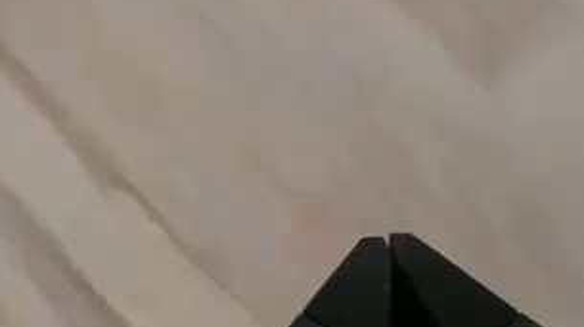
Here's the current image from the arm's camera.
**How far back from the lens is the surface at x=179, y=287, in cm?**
29.4 centimeters

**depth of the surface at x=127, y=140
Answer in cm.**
30.1 centimeters

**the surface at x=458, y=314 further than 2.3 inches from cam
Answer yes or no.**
Yes

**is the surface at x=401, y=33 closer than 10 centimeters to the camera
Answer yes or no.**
No

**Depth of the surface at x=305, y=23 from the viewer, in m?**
0.277 meters

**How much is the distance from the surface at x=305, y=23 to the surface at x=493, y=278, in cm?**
13.7 centimeters

